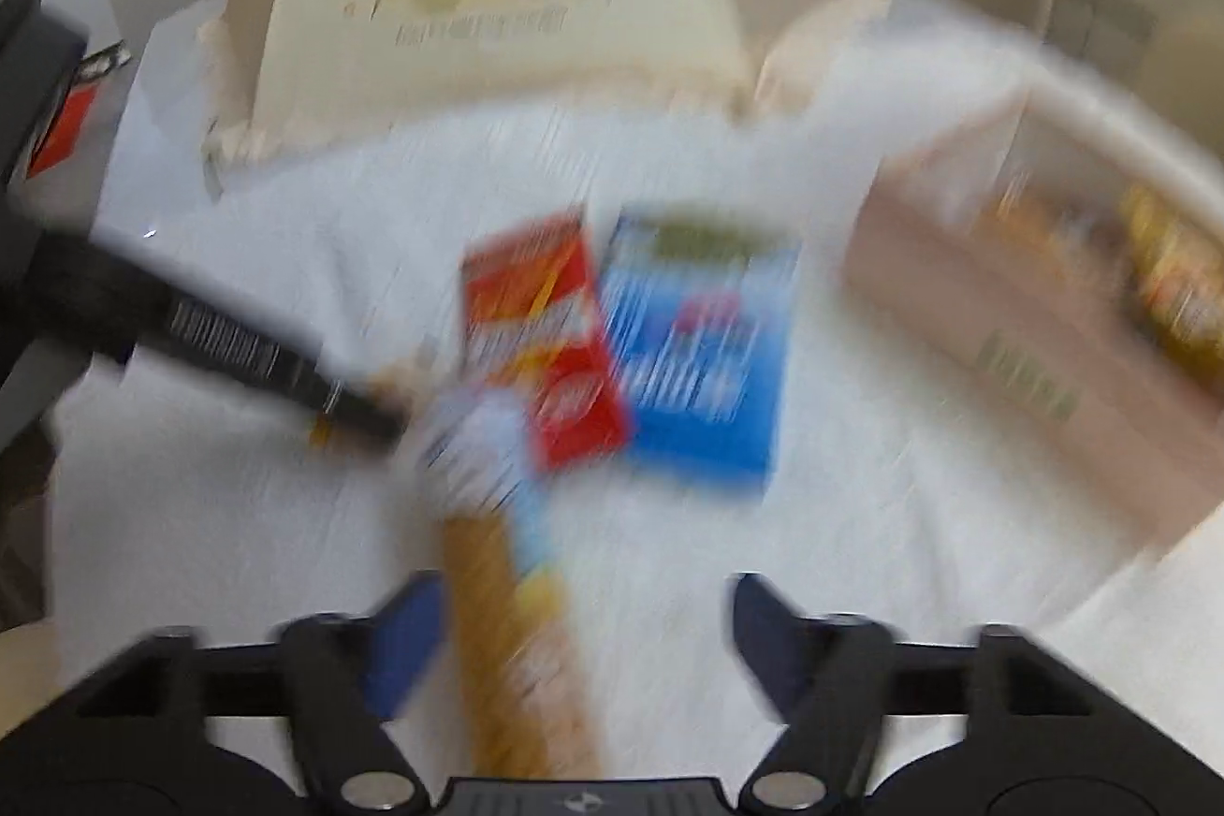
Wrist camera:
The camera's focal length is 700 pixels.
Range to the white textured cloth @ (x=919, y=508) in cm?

25.4 cm

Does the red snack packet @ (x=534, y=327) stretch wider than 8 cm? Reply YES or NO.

NO

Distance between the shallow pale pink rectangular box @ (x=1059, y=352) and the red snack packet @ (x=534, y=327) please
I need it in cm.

21.4 cm

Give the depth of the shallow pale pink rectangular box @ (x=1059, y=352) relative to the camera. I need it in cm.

22.4 cm

